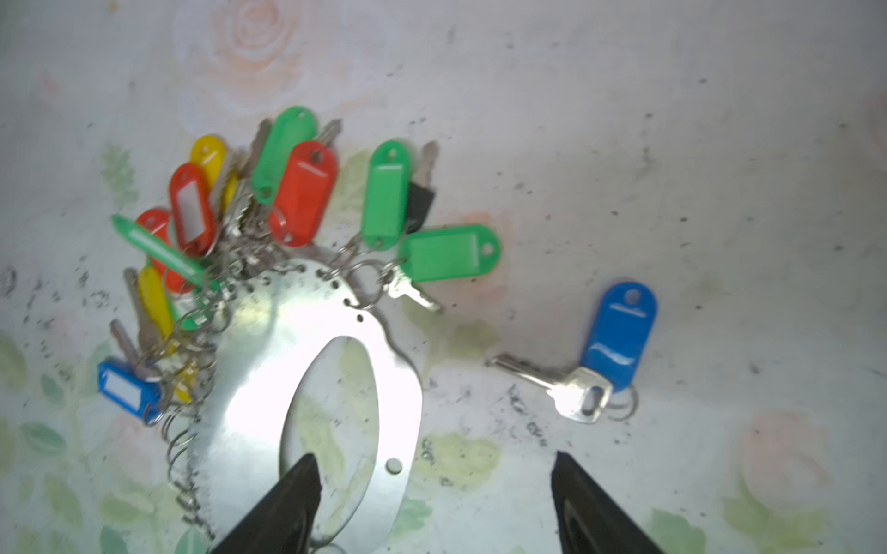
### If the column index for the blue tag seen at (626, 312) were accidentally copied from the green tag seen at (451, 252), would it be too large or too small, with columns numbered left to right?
too small

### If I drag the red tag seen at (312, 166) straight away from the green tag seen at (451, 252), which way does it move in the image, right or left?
left

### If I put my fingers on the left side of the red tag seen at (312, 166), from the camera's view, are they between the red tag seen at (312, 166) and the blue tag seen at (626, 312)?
no

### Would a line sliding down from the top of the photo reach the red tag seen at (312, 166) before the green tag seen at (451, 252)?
yes

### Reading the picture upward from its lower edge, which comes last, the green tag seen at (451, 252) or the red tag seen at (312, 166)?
the red tag

